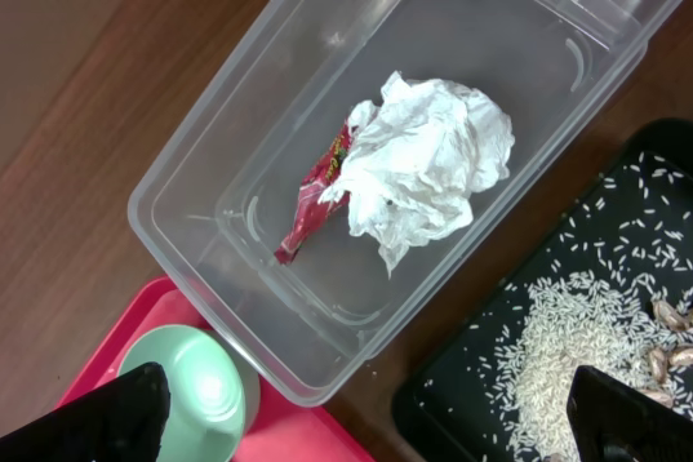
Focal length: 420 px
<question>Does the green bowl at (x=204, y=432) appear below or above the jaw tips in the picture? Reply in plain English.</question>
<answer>The green bowl at (x=204, y=432) appears below the jaw tips in the picture.</answer>
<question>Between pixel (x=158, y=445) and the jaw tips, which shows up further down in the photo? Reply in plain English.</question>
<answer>Pixel (x=158, y=445) is further down in the photo.</answer>
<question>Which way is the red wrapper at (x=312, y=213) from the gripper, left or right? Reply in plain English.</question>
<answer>With the gripper as reference, the red wrapper at (x=312, y=213) sits to the left.</answer>
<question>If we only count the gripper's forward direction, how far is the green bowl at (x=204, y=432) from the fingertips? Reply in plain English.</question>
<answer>The remaining forward travel before the fingers are even with the green bowl at (x=204, y=432) is 171 mm.</answer>
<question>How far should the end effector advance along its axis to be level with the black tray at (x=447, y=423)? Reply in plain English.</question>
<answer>Along where the gripper points, the separation between its tips and the black tray at (x=447, y=423) is 153 mm.</answer>
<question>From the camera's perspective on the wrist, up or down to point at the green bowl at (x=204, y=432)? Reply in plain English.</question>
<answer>As shown by the wrist cam, the gripper reaches the green bowl at (x=204, y=432) in aim by moving down.</answer>
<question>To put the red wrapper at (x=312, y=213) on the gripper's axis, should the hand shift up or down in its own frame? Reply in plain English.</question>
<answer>For pointing at the red wrapper at (x=312, y=213), the required vertical shift in the gripper frame is down.</answer>
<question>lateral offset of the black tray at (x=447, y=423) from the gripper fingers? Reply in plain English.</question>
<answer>Lining my fingers up with the black tray at (x=447, y=423) takes a sideways move of 59 mm to the right.</answer>
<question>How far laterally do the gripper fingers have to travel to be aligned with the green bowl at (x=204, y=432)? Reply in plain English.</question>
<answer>The left/right displacement of the green bowl at (x=204, y=432) relative to the tool tip is 136 mm to the left.</answer>
